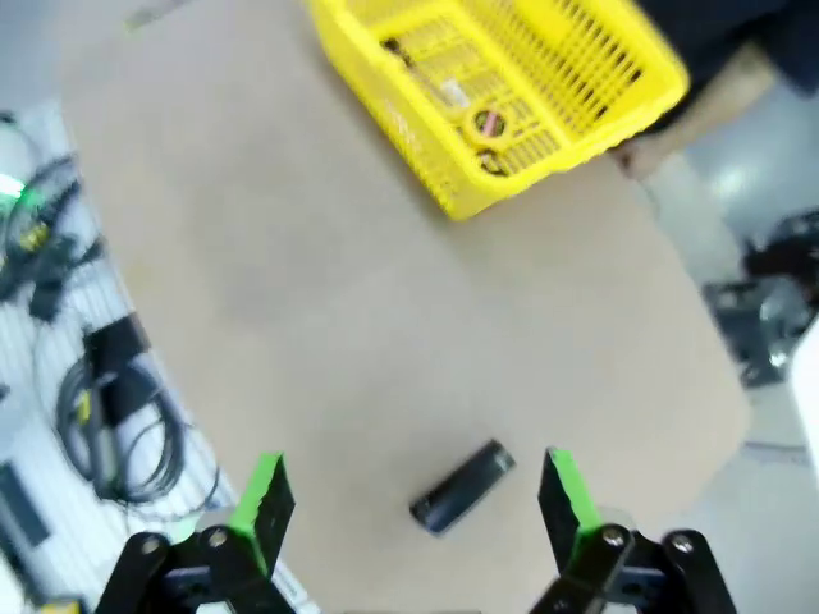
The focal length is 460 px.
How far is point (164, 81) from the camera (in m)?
0.50
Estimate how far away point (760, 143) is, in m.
1.65
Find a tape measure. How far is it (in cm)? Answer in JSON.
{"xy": [486, 124], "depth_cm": 49.9}
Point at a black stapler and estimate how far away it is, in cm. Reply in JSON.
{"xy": [463, 486], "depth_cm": 43.1}
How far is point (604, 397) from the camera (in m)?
0.50
